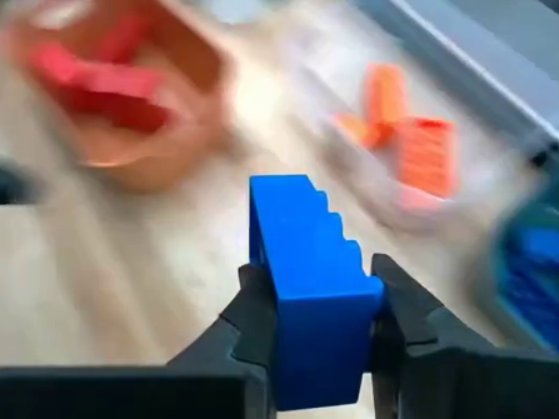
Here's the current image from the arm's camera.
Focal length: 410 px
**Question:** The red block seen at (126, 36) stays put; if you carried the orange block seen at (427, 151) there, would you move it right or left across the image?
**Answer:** Left.

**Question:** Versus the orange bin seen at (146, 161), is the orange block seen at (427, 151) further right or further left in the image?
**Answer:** Right.

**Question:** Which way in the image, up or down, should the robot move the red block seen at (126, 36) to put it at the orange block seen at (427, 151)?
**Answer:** Down.

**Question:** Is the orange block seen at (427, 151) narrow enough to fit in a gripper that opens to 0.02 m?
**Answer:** Nope.

